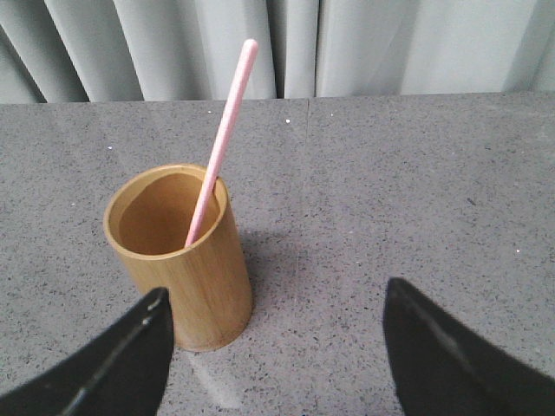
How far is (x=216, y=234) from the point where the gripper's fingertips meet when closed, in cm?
14.6

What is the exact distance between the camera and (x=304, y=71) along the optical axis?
552mm

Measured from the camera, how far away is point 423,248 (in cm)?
39.0

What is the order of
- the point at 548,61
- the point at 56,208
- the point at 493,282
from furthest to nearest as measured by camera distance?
the point at 548,61 → the point at 56,208 → the point at 493,282

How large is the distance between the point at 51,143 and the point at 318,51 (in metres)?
0.359

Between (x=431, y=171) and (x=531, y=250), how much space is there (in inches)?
4.87

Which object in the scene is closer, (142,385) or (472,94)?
(142,385)

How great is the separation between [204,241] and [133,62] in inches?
16.16

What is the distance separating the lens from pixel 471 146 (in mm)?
481

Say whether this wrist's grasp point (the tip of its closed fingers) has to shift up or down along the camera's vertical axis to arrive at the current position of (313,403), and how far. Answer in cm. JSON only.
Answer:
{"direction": "down", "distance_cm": 11.4}

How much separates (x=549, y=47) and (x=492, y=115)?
12.9 cm

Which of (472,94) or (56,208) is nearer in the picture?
(56,208)

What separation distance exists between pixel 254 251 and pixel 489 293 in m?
0.203

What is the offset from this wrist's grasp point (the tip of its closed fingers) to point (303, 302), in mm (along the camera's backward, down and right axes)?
(-245, 57, 22)

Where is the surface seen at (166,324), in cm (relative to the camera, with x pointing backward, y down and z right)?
(-10.3, 3.0, -2.6)

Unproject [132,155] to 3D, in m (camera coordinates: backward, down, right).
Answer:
(-0.520, -0.052, -0.173)

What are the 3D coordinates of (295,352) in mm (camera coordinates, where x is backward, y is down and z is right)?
(-332, 119, 16)

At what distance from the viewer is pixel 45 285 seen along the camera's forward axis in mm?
396

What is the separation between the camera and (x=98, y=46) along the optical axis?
0.580 m

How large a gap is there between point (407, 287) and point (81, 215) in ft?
1.386

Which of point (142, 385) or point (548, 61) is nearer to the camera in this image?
point (142, 385)

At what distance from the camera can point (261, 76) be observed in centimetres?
56.6

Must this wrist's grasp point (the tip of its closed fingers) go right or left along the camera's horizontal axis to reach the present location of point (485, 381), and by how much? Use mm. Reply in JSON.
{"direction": "right", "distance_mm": 30}

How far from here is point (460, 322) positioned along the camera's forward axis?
89 mm

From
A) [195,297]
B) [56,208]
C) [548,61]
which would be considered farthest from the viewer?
[548,61]

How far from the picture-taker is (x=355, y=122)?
528 millimetres

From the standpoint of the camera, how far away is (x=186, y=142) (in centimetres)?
53.0
